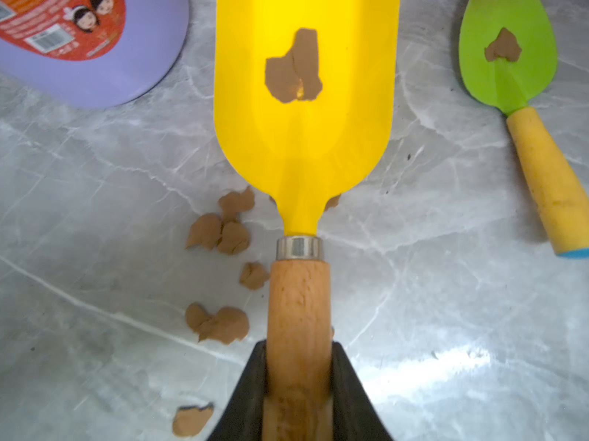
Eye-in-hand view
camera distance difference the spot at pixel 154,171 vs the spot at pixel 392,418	0.04 m
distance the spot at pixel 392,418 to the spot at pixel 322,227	0.14 m
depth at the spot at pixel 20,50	0.15 m
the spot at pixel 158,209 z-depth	0.21 m
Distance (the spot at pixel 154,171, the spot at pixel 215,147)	0.06 m
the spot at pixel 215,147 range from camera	0.21 m
